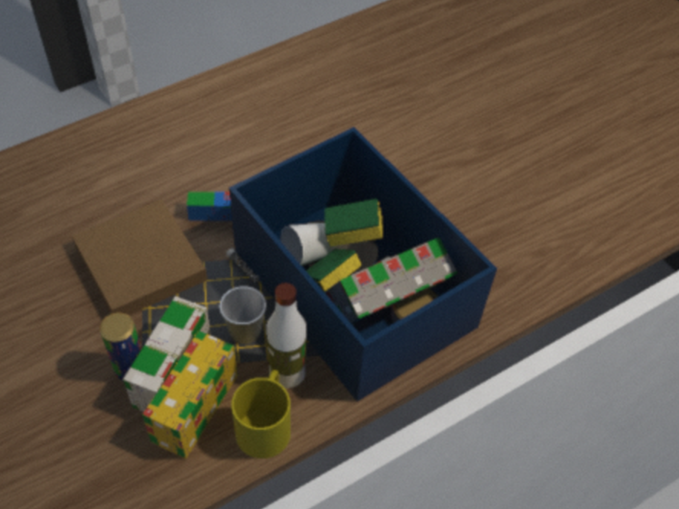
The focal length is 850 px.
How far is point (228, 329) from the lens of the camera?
1410 millimetres

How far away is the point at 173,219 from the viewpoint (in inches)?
61.12

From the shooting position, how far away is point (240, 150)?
1.717m

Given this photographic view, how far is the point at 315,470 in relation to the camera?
2008mm

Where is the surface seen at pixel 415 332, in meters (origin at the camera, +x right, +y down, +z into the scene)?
(0.117, 0.122, 1.320)

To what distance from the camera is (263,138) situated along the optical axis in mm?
1741

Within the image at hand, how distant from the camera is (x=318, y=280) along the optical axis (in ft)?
4.535

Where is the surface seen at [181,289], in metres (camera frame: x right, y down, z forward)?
(-0.280, 0.063, 1.489)

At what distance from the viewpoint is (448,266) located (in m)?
1.414

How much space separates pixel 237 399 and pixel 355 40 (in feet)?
3.221

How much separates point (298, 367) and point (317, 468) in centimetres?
74.4

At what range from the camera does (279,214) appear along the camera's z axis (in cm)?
155.2

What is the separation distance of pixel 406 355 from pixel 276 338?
223 millimetres

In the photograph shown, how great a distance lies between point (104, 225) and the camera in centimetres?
153.7

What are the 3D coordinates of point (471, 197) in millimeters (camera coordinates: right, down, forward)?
(254, -107, 1661)

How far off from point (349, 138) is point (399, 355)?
16.35 inches
